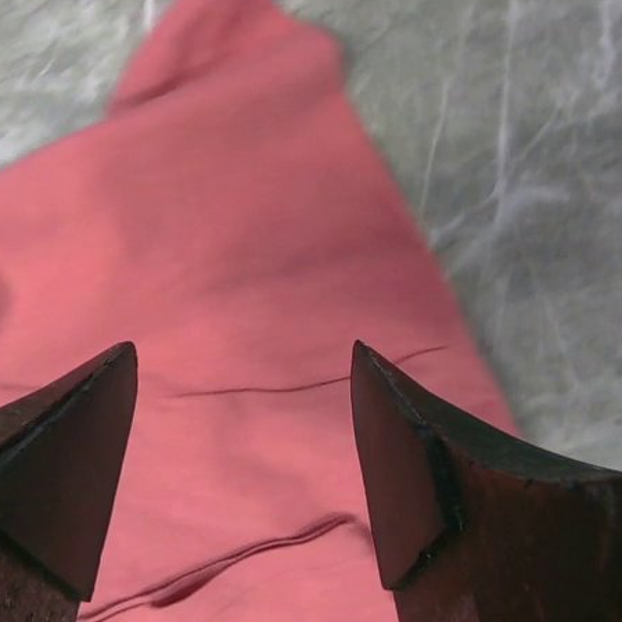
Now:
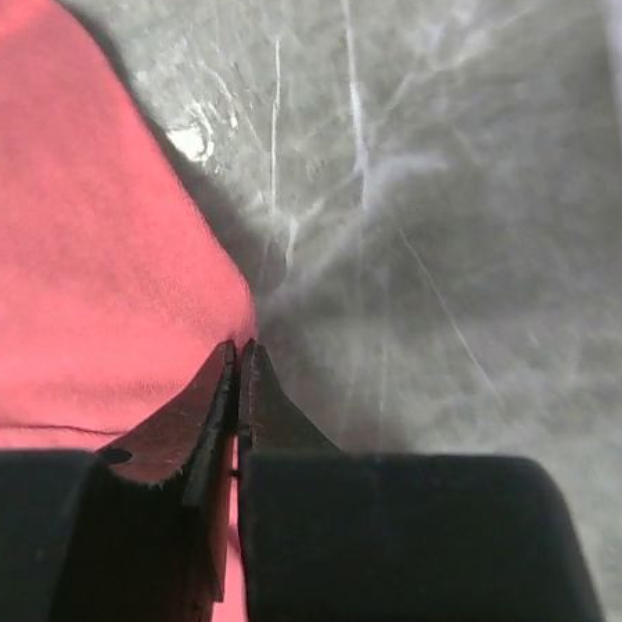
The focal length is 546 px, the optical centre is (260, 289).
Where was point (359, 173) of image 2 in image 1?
[496, 198]
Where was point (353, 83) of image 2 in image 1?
[503, 124]
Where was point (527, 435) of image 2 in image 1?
[605, 436]
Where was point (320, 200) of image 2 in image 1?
[460, 216]
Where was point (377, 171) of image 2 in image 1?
[511, 197]
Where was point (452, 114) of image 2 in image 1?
[579, 157]
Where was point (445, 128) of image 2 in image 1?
[572, 167]
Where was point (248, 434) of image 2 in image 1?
on the gripper
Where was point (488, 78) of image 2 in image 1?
[611, 132]
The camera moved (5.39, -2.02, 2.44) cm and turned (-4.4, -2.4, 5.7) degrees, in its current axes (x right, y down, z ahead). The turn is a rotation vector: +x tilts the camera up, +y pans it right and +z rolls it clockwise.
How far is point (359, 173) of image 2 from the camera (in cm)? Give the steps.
In image 1: (496, 198)
Lens distortion: small
Corrected for the turn = (496, 198) rotated by (4.4, 2.4, -5.7) degrees = (515, 127)
Shift in x = 515 - 359 = 156 px
Pixels from centre = 515 - 260 = 255 px
Depth = (focal length * move right - pixels from centre * move ahead) / shift = (546 * 5.39 - 255 * 2.44) / 156 = (2942.94 - 622.2) / 156 = 2320.74 / 156 = 14.9 cm
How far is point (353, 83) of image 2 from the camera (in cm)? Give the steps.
In image 1: (503, 124)
Lens distortion: small
Corrected for the turn = (503, 124) rotated by (4.4, 2.4, -5.7) degrees = (518, 47)
Shift in x = 518 - 353 = 165 px
Pixels from centre = 518 - 260 = 258 px
Depth = (focal length * move right - pixels from centre * move ahead) / shift = (546 * 5.39 - 258 * 2.44) / 165 = (2942.94 - 629.52) / 165 = 2313.42 / 165 = 14.0 cm
